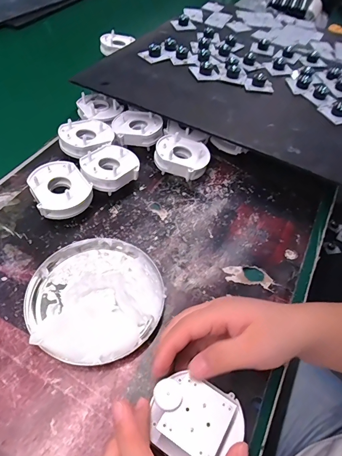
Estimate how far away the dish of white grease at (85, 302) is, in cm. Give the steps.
Edge pixels: (23, 302), (164, 302)
Physical span ~ 13.8 cm
Span in pixels = 164 - 23 = 141 px
Focal length ~ 320 px
Distance from the camera = focal length * physical span / span in pixels = 320 * 13.8 / 141 = 31.3 cm
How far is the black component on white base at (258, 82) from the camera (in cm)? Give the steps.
Edge pixels: (244, 84), (272, 84)
Physical span ~ 4.4 cm
Span in pixels = 272 - 244 = 28 px
Distance from the camera = focal length * physical span / span in pixels = 320 * 4.4 / 28 = 50.3 cm
